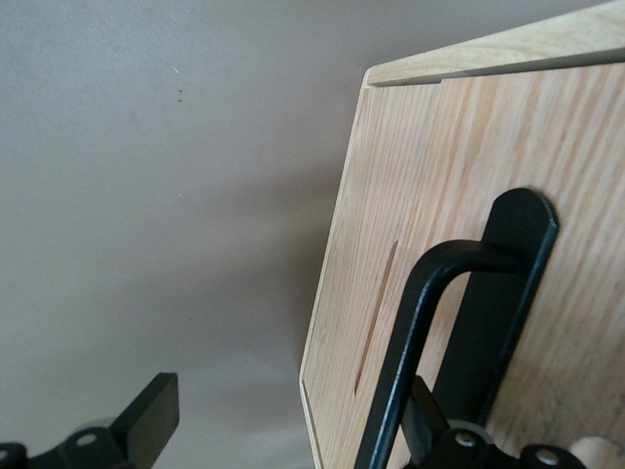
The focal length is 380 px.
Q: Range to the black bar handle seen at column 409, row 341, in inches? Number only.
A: 4.7
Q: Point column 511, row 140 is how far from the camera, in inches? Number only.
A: 5.2
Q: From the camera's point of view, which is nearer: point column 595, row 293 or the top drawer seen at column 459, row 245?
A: point column 595, row 293
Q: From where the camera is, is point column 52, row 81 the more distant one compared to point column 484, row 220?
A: Yep
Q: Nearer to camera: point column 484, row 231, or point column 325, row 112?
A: point column 484, row 231
